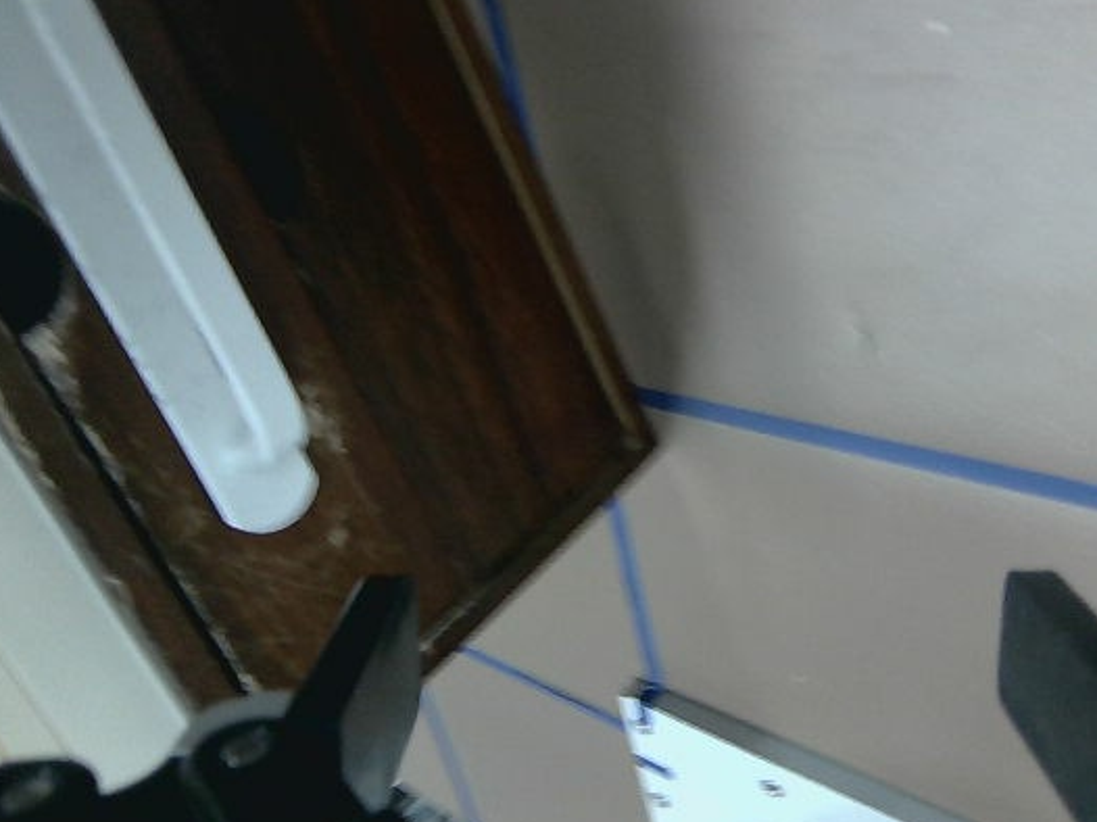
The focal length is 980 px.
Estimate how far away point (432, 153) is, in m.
0.344
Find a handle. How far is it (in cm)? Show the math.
Location: (32, 42)
Edges: (53, 223), (173, 159)
Apparent size = sqrt((173 - 53)^2 + (223 - 159)^2) = 136 px
Actual size: about 3.4 cm
Depth = focal length * actual size / apparent size = 980 * 3.4 / 136 = 24.5 cm
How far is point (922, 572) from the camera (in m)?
0.361
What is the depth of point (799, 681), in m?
0.436
